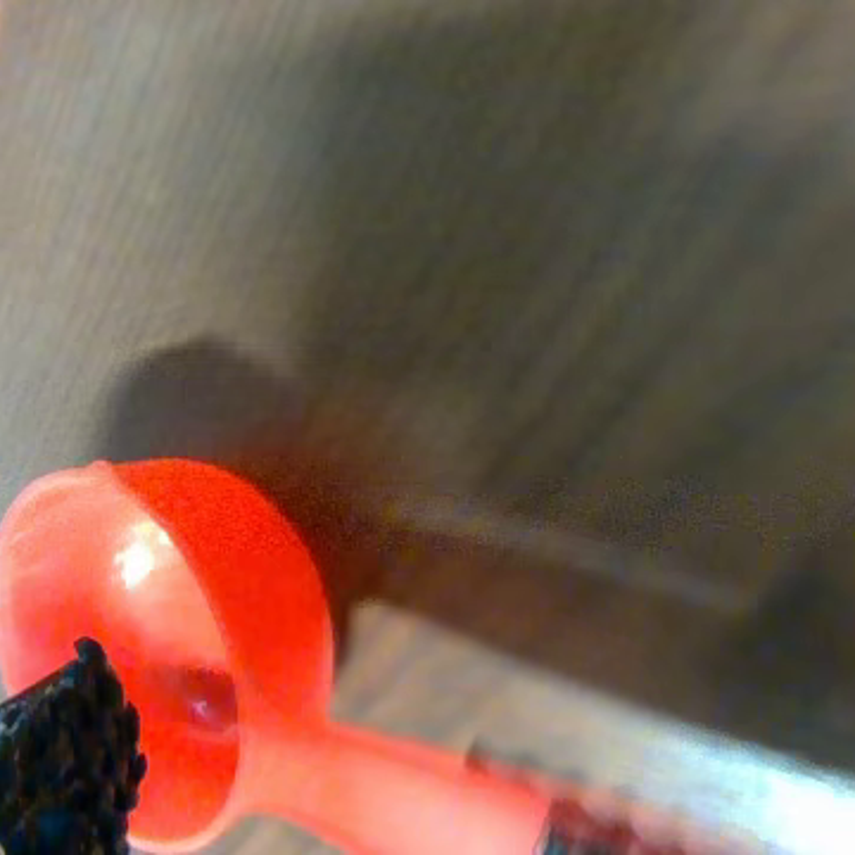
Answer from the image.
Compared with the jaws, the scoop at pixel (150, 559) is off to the left.
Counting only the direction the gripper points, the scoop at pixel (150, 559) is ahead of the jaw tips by 4 centimetres.
